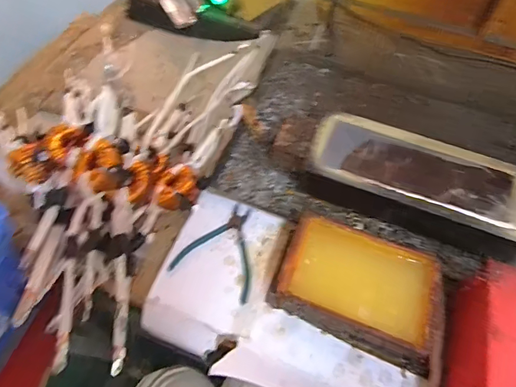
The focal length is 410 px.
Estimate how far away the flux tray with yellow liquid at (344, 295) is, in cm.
56.9
